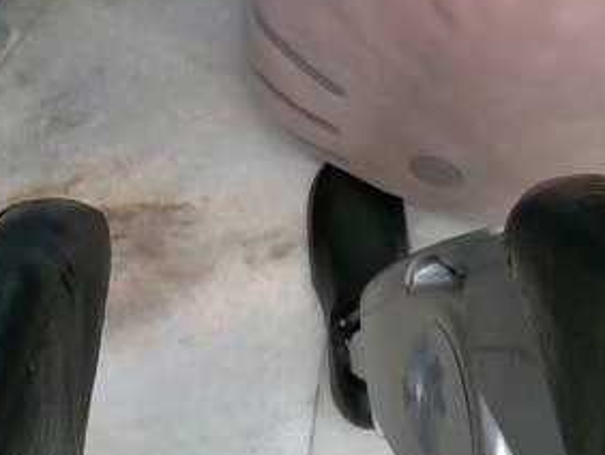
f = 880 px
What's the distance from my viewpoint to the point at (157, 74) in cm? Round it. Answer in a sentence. The distance between the lens and the point at (157, 74) is 62 cm.
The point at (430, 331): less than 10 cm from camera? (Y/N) N
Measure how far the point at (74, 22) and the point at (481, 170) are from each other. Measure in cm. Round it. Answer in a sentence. The real-world distance between the point at (74, 22) and the point at (481, 170) is approximately 32 cm.
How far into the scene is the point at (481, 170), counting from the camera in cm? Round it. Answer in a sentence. Measured from the camera, the point at (481, 170) is 47 cm away.
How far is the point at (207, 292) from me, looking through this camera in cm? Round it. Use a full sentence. The distance from the camera to the point at (207, 292) comes out to 63 cm.
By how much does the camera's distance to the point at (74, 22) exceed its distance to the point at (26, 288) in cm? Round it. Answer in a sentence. Behind the point at (26, 288), at a greater camera distance, sits the point at (74, 22), by 55 cm.
